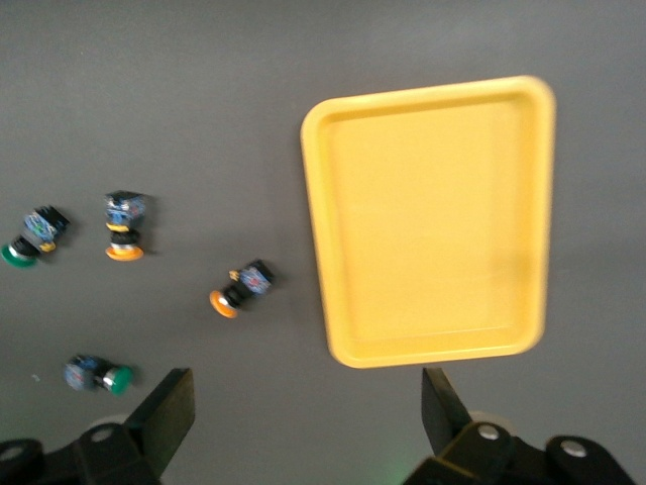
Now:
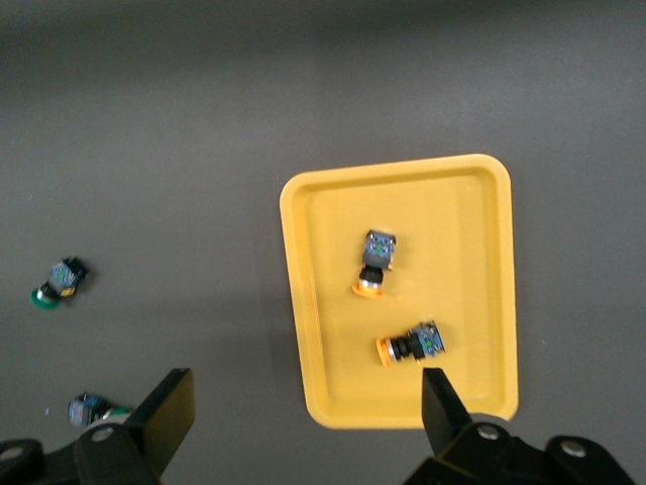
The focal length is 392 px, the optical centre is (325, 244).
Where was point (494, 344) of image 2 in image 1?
[518, 275]
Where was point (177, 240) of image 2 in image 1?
[177, 182]
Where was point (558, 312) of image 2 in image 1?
[581, 241]
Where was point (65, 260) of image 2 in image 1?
[39, 210]
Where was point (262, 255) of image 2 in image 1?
[278, 194]
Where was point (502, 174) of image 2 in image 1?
[547, 98]
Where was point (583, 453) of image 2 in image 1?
on the gripper
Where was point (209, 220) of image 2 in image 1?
[214, 157]
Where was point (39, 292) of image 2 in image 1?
[11, 248]
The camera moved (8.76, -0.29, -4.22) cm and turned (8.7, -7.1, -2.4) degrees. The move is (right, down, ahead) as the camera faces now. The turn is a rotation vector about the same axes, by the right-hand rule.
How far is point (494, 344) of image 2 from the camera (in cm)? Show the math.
Same point in image 1: (518, 275)
Lens distortion: small
Without the rotation = (518, 275) rotated by (-8.7, 7.1, 2.4) degrees = (586, 351)
Shift in x = 586 - 494 = 92 px
Pixels from centre = 586 - 325 = 261 px
Depth = (focal length * move right - pixels from centre * move ahead) / shift = (392 * 8.76 - 261 * (-4.22)) / 92 = (3433.92 - (-1101.42)) / 92 = 4535.34 / 92 = 49.3 cm
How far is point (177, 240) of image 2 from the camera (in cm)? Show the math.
Same point in image 1: (177, 182)
Lens distortion: small
Without the rotation = (177, 182) rotated by (-8.7, 7.1, 2.4) degrees = (233, 238)
Shift in x = 233 - 177 = 56 px
Pixels from centre = 233 - 325 = -92 px
Depth = (focal length * move right - pixels from centre * move ahead) / shift = (392 * 8.76 - (-92) * (-4.22)) / 56 = (3433.92 - 388.24) / 56 = 3045.68 / 56 = 54.4 cm
